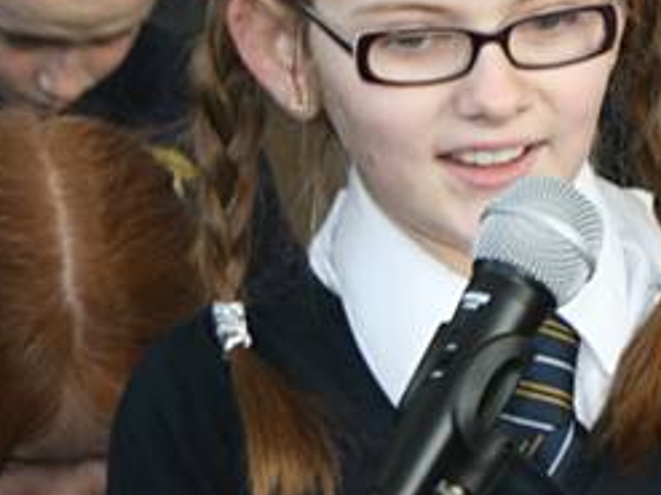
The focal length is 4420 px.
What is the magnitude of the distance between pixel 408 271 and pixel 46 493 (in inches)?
32.1

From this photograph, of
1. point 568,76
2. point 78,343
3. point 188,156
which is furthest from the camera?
point 188,156

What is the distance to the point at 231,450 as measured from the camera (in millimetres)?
2869

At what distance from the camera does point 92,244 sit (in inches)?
146

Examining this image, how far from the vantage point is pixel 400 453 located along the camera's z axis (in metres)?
2.06

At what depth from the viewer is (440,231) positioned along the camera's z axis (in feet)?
9.46

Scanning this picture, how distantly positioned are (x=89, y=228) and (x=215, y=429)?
2.81 ft

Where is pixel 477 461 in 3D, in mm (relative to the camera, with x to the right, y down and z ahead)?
(69, 100, 2068)

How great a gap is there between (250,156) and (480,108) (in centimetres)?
38

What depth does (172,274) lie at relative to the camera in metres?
3.74

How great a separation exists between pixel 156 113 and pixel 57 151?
42.5 inches

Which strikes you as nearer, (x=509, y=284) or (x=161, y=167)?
(x=509, y=284)

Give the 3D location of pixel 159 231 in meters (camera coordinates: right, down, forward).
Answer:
(-0.15, -0.01, 3.76)

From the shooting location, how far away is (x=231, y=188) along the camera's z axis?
3.06 m

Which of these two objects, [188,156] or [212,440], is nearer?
[212,440]

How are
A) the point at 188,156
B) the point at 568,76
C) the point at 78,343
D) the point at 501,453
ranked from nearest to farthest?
the point at 501,453
the point at 568,76
the point at 78,343
the point at 188,156

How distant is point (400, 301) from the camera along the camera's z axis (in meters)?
2.89

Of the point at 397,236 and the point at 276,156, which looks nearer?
the point at 397,236

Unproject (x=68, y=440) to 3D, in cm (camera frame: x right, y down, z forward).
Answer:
(-21, 16, 360)

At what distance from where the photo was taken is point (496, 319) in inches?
84.0

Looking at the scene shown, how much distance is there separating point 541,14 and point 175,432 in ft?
1.20

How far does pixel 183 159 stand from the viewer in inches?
169

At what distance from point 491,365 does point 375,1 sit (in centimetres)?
76
